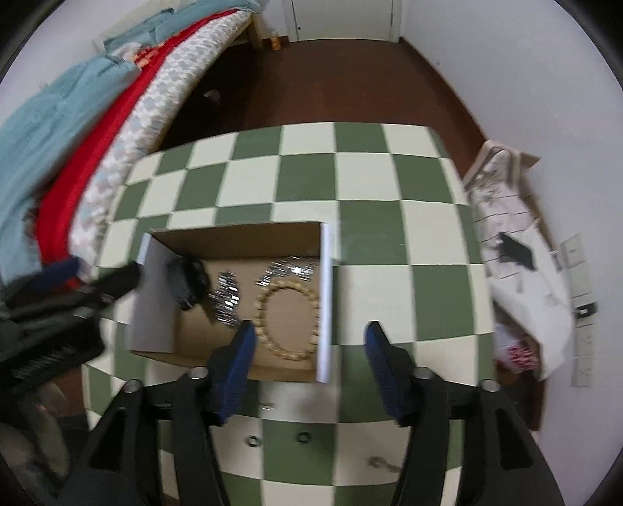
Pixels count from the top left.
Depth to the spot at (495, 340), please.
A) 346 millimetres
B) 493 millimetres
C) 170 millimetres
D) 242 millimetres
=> B
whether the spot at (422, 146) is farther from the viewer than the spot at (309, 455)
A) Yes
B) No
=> A
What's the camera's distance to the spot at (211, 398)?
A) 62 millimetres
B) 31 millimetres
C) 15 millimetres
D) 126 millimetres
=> A
